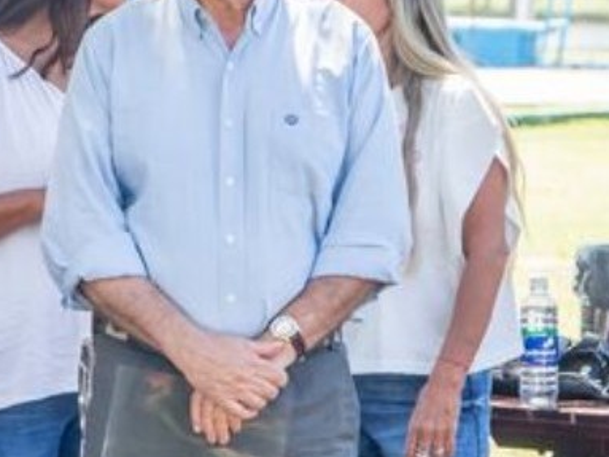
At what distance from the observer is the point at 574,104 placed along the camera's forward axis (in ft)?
115

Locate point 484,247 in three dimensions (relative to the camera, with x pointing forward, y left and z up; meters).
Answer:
(8.59, -0.39, -0.04)

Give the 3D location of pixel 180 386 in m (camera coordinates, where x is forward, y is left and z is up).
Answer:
(7.12, 0.23, -0.29)

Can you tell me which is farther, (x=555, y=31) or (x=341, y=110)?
(x=555, y=31)

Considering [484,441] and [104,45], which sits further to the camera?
[484,441]

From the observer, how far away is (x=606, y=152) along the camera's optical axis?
1177 inches

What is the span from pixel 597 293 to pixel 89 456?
492cm

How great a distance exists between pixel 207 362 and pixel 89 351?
0.58m

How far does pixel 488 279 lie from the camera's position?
853cm

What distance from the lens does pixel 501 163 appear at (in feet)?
28.5

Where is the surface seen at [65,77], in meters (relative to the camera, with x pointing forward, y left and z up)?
(8.63, 0.53, 0.33)

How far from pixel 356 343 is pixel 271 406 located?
5.04 feet

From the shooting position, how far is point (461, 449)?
8635 millimetres

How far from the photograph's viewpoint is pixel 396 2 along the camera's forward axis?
8728 millimetres

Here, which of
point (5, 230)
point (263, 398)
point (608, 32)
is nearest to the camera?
point (263, 398)

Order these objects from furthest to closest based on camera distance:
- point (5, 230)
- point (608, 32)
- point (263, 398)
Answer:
point (608, 32)
point (5, 230)
point (263, 398)

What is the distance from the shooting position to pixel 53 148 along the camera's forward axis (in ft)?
27.8

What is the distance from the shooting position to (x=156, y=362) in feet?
23.5

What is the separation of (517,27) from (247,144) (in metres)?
31.3

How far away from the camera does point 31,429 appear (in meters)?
8.39

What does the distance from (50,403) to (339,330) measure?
49.3 inches

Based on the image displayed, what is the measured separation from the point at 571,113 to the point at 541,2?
22.0ft

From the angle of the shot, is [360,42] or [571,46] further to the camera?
[571,46]
